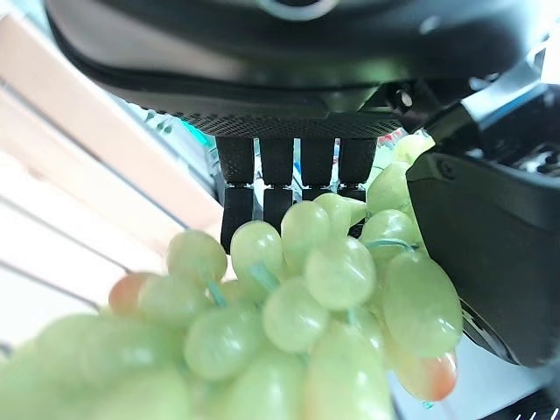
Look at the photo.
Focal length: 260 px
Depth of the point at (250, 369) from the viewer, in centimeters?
around 6.3 cm

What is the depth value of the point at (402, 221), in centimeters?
around 8.6 cm

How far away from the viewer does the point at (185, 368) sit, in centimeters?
around 6.5 cm

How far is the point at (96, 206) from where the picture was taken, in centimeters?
around 35.3 cm

